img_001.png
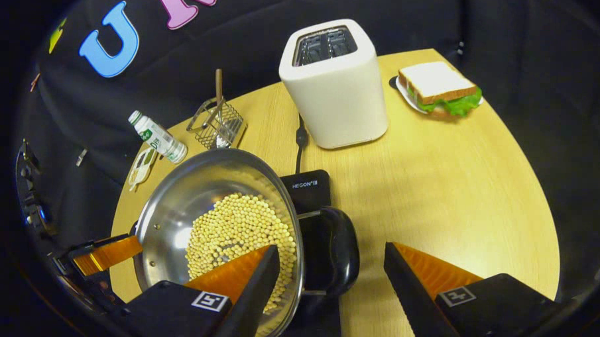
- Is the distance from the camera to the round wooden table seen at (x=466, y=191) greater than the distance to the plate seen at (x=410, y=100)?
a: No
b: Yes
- a
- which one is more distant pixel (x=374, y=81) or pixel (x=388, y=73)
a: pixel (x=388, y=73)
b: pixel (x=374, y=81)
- a
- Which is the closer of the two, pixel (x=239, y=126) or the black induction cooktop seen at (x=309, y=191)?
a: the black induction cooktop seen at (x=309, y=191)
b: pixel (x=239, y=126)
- a
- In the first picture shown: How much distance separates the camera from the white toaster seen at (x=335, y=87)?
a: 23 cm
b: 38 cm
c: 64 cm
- a
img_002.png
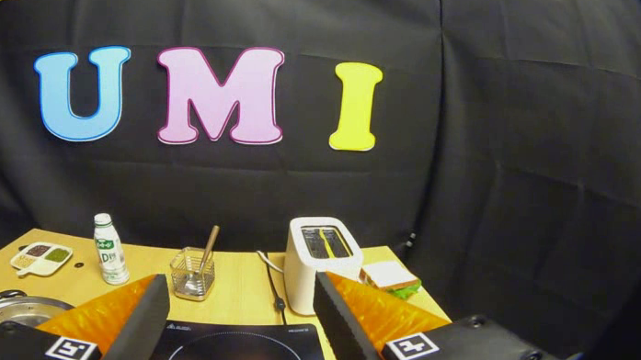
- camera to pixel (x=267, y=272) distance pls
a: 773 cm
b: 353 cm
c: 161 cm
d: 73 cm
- d
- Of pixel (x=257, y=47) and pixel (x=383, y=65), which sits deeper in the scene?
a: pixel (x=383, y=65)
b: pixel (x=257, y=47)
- a
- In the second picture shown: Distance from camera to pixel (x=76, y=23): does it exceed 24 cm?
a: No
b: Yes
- b
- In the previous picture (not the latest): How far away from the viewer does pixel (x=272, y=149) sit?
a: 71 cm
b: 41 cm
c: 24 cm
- b
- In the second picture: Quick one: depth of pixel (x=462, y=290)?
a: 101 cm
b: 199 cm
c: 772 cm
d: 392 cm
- a
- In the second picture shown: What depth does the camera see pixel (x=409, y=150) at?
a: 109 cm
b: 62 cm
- a
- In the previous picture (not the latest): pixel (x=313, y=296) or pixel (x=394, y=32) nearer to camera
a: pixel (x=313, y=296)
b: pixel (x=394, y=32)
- a
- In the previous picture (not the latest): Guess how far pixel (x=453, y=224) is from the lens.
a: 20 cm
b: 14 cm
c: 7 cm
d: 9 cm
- a
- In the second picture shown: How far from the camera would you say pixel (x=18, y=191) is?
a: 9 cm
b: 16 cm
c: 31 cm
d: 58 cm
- d
